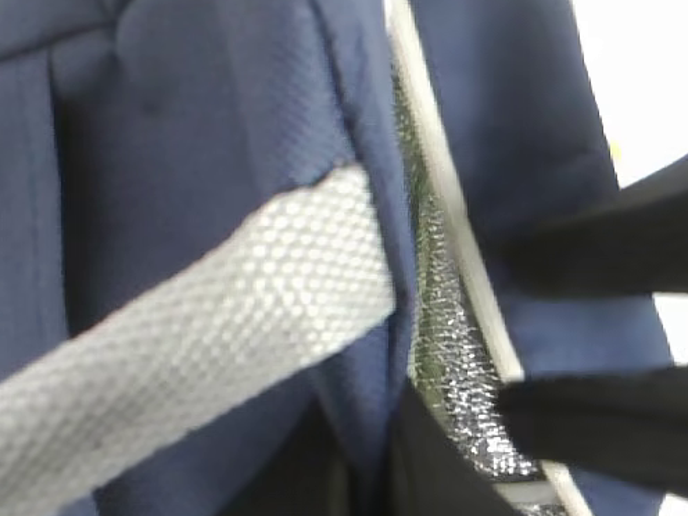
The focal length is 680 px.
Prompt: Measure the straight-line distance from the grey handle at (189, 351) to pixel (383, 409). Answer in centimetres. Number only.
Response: 2.9

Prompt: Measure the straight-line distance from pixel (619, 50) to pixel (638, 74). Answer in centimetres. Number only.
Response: 2.1

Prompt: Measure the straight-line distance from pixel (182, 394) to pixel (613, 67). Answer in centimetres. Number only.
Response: 39.3

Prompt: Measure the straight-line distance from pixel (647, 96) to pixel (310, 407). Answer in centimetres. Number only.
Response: 39.4

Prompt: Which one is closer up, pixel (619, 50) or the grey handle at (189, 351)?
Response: grey handle at (189, 351)

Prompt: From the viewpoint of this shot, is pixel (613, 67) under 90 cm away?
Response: Yep.

